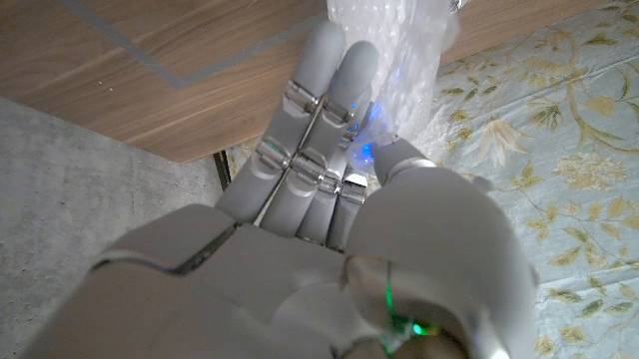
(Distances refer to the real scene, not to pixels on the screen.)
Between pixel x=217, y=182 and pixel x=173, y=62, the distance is 50.8 cm.
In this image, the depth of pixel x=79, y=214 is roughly 40.2 cm.
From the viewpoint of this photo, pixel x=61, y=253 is 36.4 cm away.
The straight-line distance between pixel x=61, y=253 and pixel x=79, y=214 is 6.7 cm.
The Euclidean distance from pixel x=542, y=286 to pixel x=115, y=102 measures 85.2 cm.
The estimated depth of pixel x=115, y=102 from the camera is 41.2 cm.
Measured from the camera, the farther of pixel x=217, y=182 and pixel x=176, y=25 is pixel x=217, y=182.
